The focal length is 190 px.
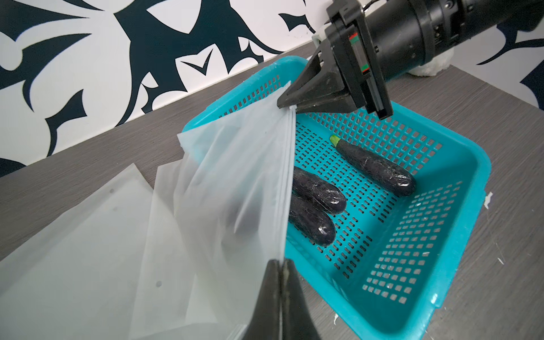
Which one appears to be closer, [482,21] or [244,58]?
[482,21]

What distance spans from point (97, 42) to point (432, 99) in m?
0.72

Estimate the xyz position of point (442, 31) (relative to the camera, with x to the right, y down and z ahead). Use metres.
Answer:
(0.122, -0.091, 0.140)

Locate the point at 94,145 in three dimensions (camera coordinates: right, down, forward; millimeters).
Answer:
(-405, -37, 421)

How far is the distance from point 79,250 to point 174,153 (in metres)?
0.20

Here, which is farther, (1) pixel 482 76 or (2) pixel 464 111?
(1) pixel 482 76

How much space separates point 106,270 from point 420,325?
0.40 meters

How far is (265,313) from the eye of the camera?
63mm

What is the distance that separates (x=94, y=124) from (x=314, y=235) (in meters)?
0.55

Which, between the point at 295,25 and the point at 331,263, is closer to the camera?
the point at 331,263

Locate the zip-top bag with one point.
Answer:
(235,182)

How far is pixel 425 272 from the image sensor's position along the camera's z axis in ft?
0.60

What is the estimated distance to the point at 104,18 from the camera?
0.36 m

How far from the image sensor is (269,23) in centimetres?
52.8

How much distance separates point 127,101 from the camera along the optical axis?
460mm

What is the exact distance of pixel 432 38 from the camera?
5.47 inches

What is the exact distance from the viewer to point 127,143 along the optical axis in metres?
0.42

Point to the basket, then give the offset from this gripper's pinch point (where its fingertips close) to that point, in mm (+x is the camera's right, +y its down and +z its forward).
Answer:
(482, 165), offset (245, -49, 131)

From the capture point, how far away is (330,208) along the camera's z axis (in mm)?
285
